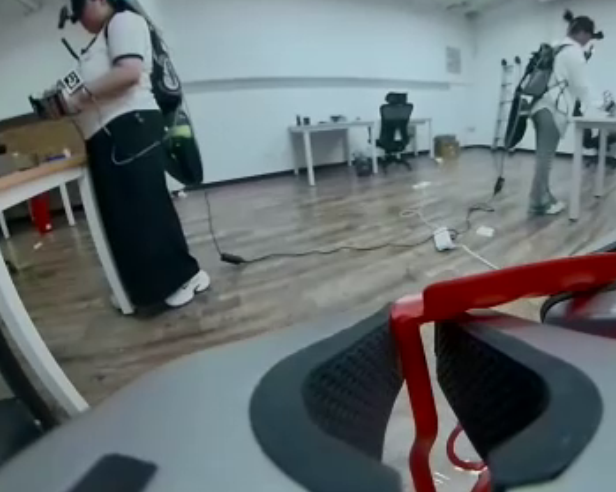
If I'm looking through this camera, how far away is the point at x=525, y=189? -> 2.01 meters
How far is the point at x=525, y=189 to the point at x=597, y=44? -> 2.97 meters
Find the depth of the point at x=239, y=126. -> 3.71 meters
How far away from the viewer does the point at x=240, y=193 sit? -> 3.43 meters
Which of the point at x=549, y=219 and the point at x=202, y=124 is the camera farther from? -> the point at x=202, y=124
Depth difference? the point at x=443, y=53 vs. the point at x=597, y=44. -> 2.20 meters
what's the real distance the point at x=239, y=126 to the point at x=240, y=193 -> 1.07 meters
